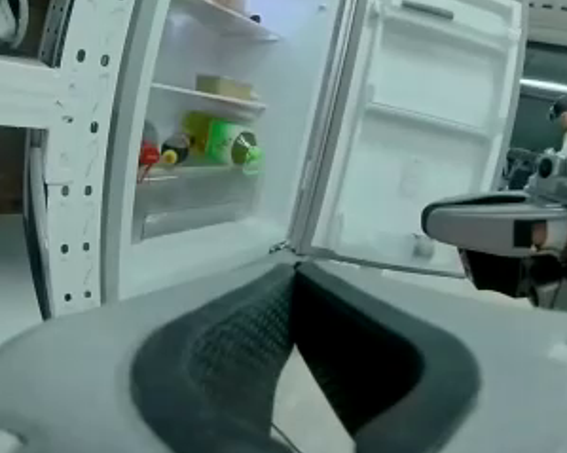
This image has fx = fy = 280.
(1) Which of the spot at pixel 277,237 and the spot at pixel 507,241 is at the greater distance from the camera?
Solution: the spot at pixel 277,237
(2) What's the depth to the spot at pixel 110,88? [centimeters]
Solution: 21.3 centimeters
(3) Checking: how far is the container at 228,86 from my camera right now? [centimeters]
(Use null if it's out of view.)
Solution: 61.2 centimeters
